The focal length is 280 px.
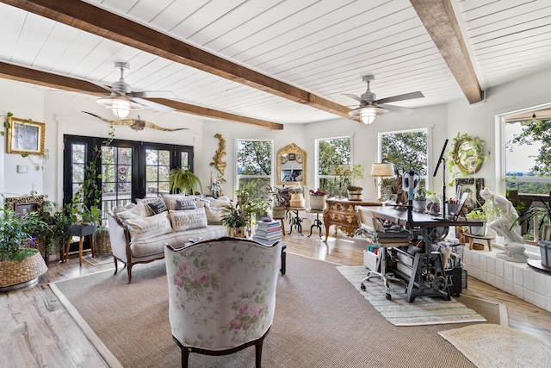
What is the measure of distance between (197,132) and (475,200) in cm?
515

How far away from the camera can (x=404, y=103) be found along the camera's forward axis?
15.7 feet

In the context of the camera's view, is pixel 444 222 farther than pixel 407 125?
No

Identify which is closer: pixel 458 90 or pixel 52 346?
pixel 52 346

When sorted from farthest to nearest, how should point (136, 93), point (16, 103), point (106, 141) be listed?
1. point (106, 141)
2. point (16, 103)
3. point (136, 93)

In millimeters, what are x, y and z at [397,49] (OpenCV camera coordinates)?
(1147, -1264, 2666)

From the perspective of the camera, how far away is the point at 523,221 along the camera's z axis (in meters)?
3.48

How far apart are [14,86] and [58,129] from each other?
74 centimetres

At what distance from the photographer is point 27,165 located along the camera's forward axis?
3951mm

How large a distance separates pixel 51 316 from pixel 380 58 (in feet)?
12.9

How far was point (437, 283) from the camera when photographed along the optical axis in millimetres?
2852

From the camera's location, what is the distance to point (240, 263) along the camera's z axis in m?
1.63

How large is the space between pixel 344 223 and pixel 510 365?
3117 millimetres

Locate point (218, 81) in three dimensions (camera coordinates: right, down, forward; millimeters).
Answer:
(-742, -1328, 3670)

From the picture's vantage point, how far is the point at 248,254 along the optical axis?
5.40 feet

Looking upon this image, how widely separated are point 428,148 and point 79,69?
5.20m

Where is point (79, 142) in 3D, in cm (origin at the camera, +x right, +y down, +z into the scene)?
(-317, -67, 458)

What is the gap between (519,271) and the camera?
116 inches

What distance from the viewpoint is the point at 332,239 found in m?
5.54

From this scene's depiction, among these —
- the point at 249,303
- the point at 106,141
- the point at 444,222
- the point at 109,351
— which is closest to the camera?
the point at 249,303

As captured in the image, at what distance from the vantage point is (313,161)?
642cm

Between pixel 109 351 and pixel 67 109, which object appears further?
pixel 67 109

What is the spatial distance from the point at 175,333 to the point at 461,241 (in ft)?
12.2
